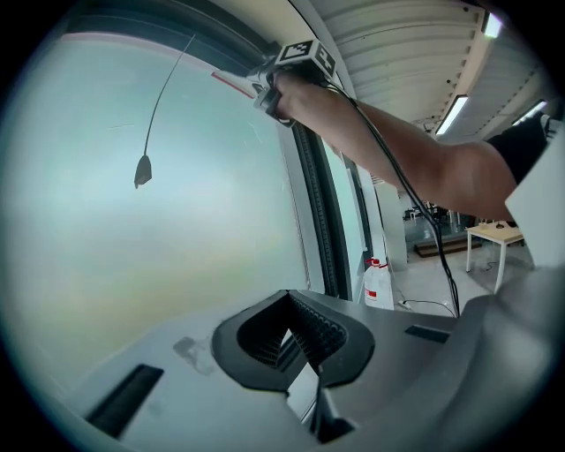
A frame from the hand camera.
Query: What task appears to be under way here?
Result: Someone seems to be working on the large window with hand-held devices, possibly cleaning it.
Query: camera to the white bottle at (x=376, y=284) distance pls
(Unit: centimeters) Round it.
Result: 103 centimetres
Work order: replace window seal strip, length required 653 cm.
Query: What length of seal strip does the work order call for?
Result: 653 cm
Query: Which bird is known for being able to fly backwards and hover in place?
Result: The hummingbird can fly backwards and hover in place.
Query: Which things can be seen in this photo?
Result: A frosted window, an outstretched arm with a device at the hand, black cables, a black gripper, a white bottle with a red cap, a light wooden table and ceiling lights.
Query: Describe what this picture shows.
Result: A fisheye view past a black gripper shows a person's arm reaching up beside a large frosted window, with a room containing a table and ceiling lights in the background.
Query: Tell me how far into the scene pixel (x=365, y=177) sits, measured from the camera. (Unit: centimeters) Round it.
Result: 250 centimetres
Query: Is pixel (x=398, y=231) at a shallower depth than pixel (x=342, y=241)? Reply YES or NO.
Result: NO
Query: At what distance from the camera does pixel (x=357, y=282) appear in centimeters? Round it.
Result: 124 centimetres
